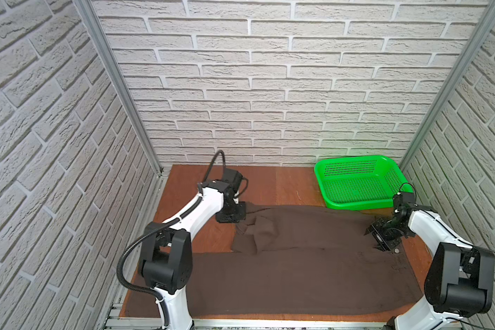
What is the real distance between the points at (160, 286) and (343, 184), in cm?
90.5
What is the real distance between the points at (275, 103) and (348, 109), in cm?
30.3
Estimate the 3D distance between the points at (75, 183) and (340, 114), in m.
0.968
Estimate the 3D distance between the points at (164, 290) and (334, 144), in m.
0.948
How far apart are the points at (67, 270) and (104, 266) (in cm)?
16.9
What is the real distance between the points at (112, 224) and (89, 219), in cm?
12.5
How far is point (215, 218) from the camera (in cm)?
84.9
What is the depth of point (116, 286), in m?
0.921
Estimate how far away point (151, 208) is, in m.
1.109
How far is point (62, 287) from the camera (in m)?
0.685
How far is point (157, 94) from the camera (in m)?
0.984
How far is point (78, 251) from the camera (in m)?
0.744
